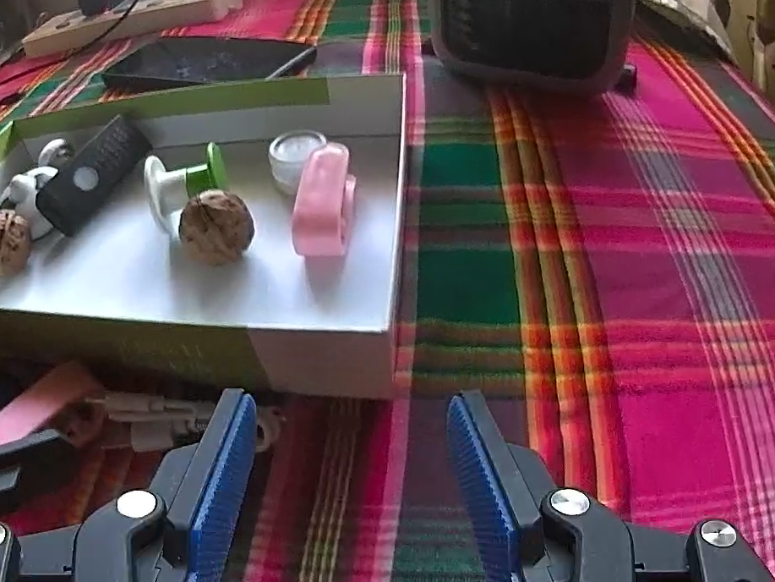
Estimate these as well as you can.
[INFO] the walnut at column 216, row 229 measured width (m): 0.028
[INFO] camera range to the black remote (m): 0.239
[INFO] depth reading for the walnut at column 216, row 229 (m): 0.184
